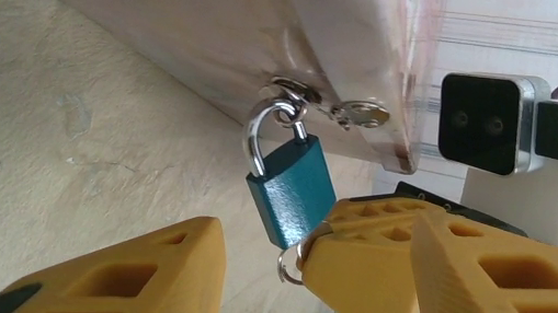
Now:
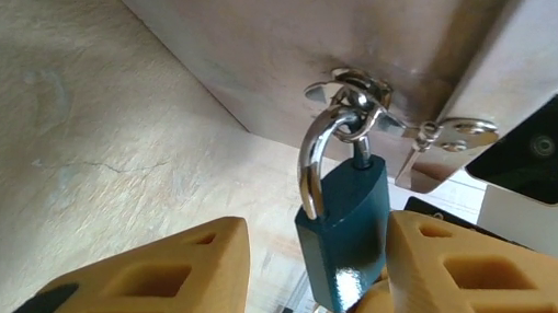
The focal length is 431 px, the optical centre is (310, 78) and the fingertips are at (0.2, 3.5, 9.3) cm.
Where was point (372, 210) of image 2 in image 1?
[307, 171]
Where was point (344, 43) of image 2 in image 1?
[264, 60]
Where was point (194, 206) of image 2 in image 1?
[208, 204]
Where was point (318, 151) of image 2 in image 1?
[255, 127]
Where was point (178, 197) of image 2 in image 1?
[190, 195]
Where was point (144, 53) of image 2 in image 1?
[145, 79]
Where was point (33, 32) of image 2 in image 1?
[59, 69]
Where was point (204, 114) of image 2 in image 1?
[207, 126]
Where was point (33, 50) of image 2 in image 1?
[60, 82]
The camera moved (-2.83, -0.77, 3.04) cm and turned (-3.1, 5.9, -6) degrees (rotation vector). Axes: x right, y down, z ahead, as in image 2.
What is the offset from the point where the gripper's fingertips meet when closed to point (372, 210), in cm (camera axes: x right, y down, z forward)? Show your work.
In image 1: (307, 171)
Lens distortion: small
With the camera's turn undone = (307, 171) rotated by (3.1, -5.9, 6) degrees = (254, 144)
Parallax in x = 254 - 372 = -118 px
Pixels from centre = 254 - 310 = -56 px
Depth = (focal length · move right - pixels from centre · move ahead) / parallax = (431 · (-2.83) - (-56) · 3.04) / (-118) = (-1219.73 - (-170.24)) / (-118) = -1049.49 / (-118) = 8.9 cm
Right of the camera = (x - centre x) · depth / focal length = (372 - 310) · 8.9 / 431 = 1.3 cm
Down from the camera = (y - centre y) · depth / focal length = (210 - 78) · 8.9 / 431 = 2.7 cm
Offset = (right, down, depth) - fingertips = (1.3, 2.7, 8.9) - (0.2, 3.5, 9.3) = (1.1, -0.8, -0.4) cm
Would the fingertips close on that exact spot? yes
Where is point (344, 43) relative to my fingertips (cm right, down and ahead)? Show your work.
In image 1: (264, 60)
Lens distortion: small
With the camera's turn undone = (264, 60) rotated by (3.1, -5.9, 6) degrees = (222, 29)
Parallax in x = 222 - 344 = -122 px
Pixels from centre = 222 - 310 = -88 px
Depth = (focal length · move right - pixels from centre · move ahead) / parallax = (431 · (-2.83) - (-88) · 3.04) / (-122) = (-1219.73 - (-267.52)) / (-122) = -952.21 / (-122) = 7.8 cm
Right of the camera = (x - centre x) · depth / focal length = (344 - 310) · 7.8 / 431 = 0.6 cm
Down from the camera = (y - centre y) · depth / focal length = (43 - 78) · 7.8 / 431 = -0.6 cm
Offset = (right, down, depth) - fingertips = (0.6, -0.6, 7.8) - (0.2, 3.5, 9.3) = (0.4, -4.1, -1.5) cm
Would the fingertips close on that exact spot? no
